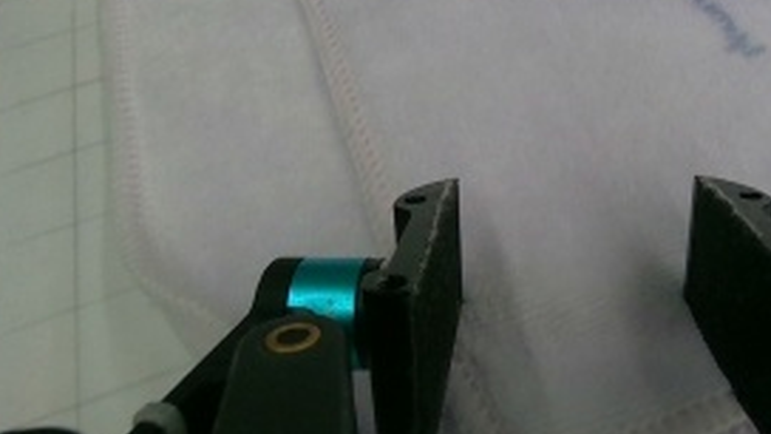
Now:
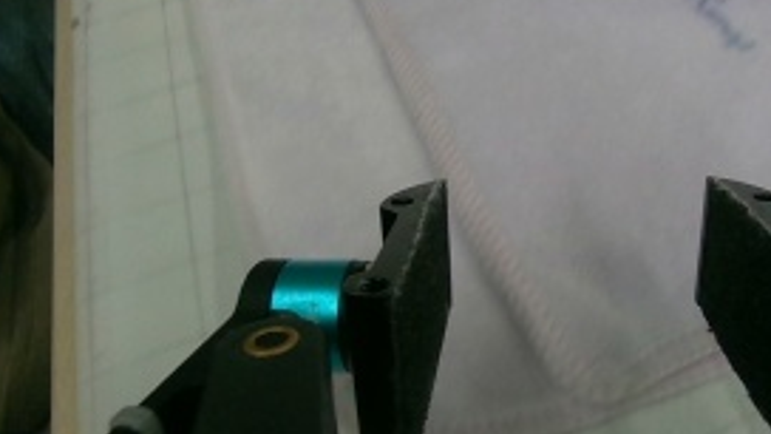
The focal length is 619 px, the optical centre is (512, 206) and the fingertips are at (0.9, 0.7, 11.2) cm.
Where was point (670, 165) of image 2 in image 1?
[649, 205]
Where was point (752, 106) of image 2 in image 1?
[756, 129]
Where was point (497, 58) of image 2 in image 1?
[449, 60]
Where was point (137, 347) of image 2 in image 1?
[1, 414]
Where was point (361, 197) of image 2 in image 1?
[275, 232]
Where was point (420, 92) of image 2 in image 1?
[354, 102]
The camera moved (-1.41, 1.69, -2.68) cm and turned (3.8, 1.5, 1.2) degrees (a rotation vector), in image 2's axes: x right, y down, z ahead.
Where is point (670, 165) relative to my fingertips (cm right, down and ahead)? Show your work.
Same point in image 1: (649, 205)
Lens distortion: small
Corrected for the turn = (649, 205) rotated by (-3.8, -1.5, -1.2) degrees = (633, 243)
Shift in y = 243 − 165 = 78 px
Pixels from centre = 243 − 206 = 37 px
Depth = (focal length × move down − pixels from centre × move ahead) / shift = (619 × 1.69 − 37 × (-2.68)) / 78 = (1046.11 − (-99.16)) / 78 = 1145.27 / 78 = 14.7 cm
Right of the camera = (x − centre x) × depth / focal length = (670 − 512) × 14.7 / 619 = 3.8 cm
Down from the camera = (y − centre y) × depth / focal length = (165 − 206) × 14.7 / 619 = -1.0 cm
From the fingertips = (right, down, depth) − fingertips = (3.8, -1.0, 14.7) − (0.9, 0.7, 11.2) = (2.9, -1.7, 3.5) cm
Between the fingers? no
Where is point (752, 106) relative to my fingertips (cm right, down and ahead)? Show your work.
Same point in image 1: (756, 129)
Lens distortion: small
Corrected for the turn = (756, 129) rotated by (-3.8, -1.5, -1.2) degrees = (735, 166)
Shift in y = 166 − 106 = 60 px
Pixels from centre = 166 − 206 = -40 px
Depth = (focal length × move down − pixels from centre × move ahead) / shift = (619 × 1.69 − (-40) × (-2.68)) / 60 = (1046.11 − 107.2) / 60 = 938.91 / 60 = 15.6 cm
Right of the camera = (x − centre x) × depth / focal length = (752 − 512) × 15.6 / 619 = 6.0 cm
Down from the camera = (y − centre y) × depth / focal length = (106 − 206) × 15.6 / 619 = -2.5 cm
From the fingertips = (right, down, depth) − fingertips = (6.0, -2.5, 15.6) − (0.9, 0.7, 11.2) = (5.1, -3.2, 4.4) cm
Between the fingers? no
